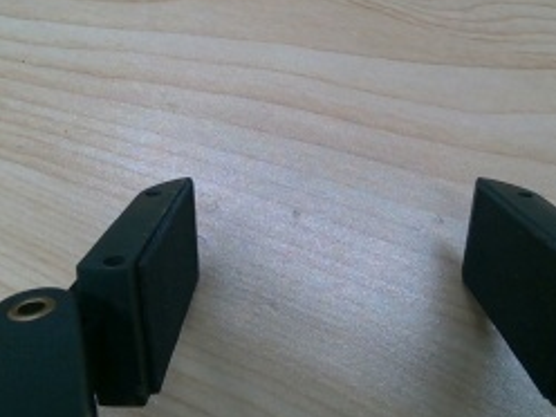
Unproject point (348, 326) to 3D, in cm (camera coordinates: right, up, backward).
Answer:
(1.5, -2.4, -10.1)

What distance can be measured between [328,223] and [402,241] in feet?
0.056

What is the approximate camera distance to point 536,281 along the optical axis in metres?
0.071

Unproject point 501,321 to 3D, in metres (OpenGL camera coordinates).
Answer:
(0.037, -0.019, -0.080)

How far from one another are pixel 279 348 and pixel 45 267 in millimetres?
55

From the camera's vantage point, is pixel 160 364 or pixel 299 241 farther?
pixel 299 241

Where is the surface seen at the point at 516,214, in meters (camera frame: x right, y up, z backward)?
(0.038, -0.001, -0.076)

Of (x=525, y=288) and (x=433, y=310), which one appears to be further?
(x=433, y=310)

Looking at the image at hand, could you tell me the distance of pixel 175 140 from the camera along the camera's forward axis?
0.125 metres

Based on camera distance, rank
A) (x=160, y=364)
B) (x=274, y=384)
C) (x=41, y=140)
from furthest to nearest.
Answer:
(x=41, y=140), (x=274, y=384), (x=160, y=364)

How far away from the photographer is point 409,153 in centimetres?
12.0

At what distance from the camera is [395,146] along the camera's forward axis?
12.1cm

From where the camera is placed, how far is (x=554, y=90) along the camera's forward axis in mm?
128

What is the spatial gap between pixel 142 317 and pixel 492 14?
0.134 m

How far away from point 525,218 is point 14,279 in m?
0.103

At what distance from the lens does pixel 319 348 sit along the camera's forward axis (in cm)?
9.9

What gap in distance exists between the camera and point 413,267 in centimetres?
10.6

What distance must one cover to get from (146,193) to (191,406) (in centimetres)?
4.2

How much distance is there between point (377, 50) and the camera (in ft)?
0.449

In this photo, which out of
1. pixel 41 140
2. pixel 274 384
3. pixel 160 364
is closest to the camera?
pixel 160 364

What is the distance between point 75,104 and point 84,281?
0.267 feet

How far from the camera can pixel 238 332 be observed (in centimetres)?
10.1

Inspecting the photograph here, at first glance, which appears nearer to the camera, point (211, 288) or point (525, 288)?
point (525, 288)
